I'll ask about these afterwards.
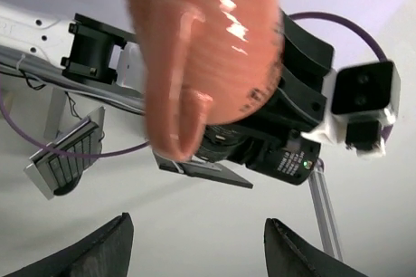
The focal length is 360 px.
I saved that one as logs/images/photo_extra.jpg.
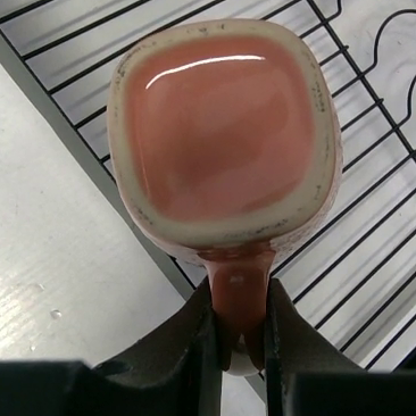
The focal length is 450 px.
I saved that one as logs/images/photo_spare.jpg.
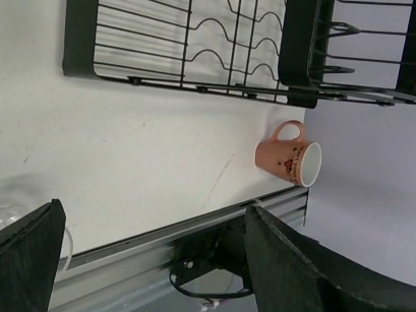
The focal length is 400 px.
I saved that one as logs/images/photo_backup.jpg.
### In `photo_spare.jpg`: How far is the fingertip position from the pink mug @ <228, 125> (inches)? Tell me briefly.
The pink mug @ <228, 125> sits 2.8 in from the gripper's fingertips.

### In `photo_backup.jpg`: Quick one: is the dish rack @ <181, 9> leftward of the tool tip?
no

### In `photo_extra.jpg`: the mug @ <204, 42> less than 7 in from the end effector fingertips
yes

